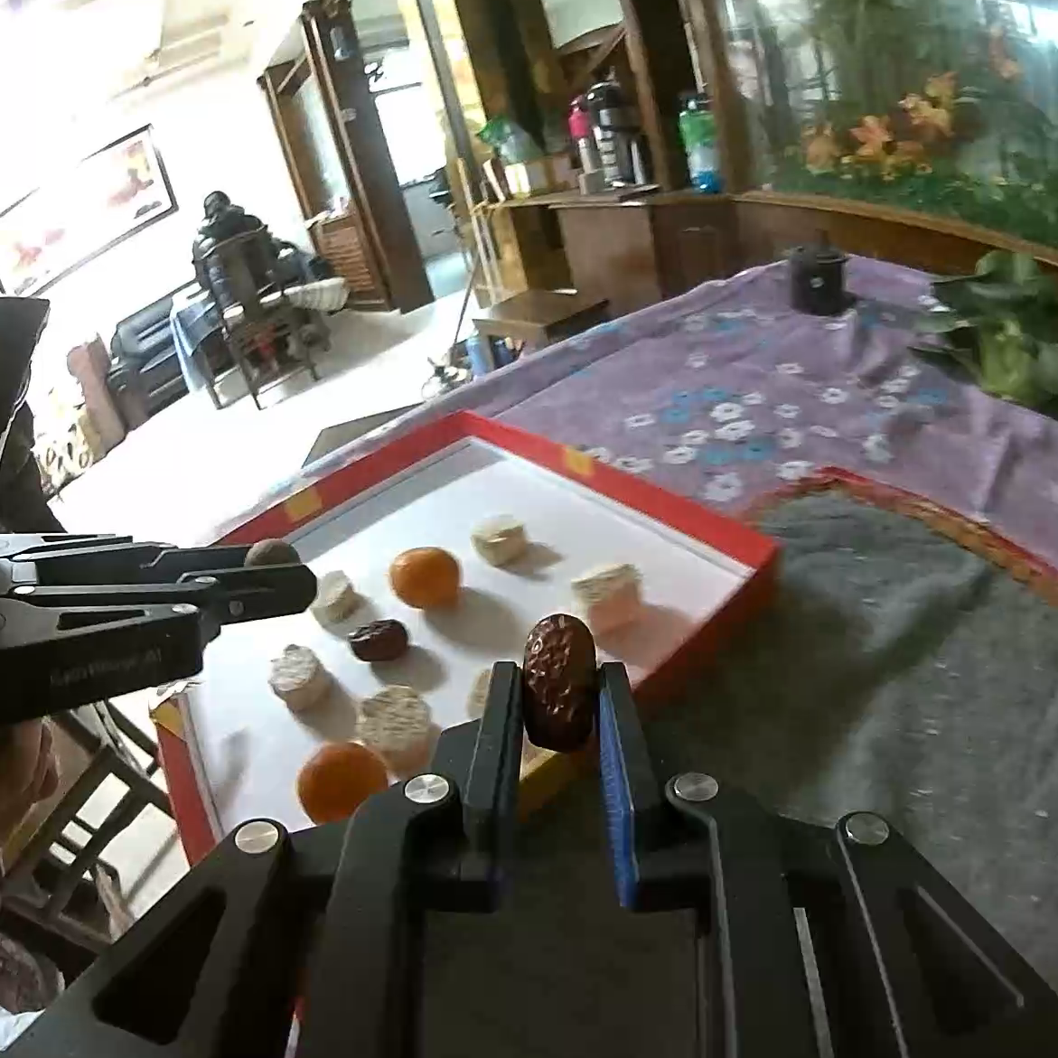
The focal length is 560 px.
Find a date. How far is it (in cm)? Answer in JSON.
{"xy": [558, 680], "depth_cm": 11.5}
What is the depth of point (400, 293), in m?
3.52
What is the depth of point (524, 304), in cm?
162.6
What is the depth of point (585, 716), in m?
0.11
